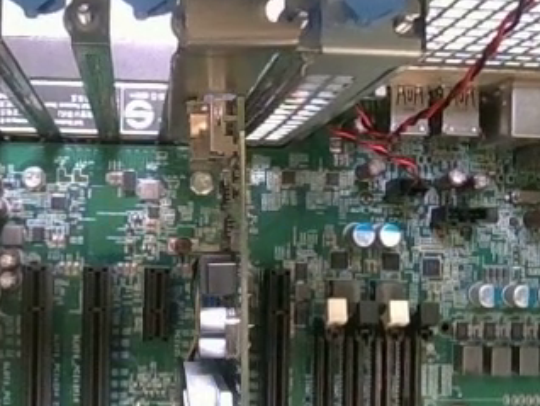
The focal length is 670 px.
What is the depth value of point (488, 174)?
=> Close to 257 mm.
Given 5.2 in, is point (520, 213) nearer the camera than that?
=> No
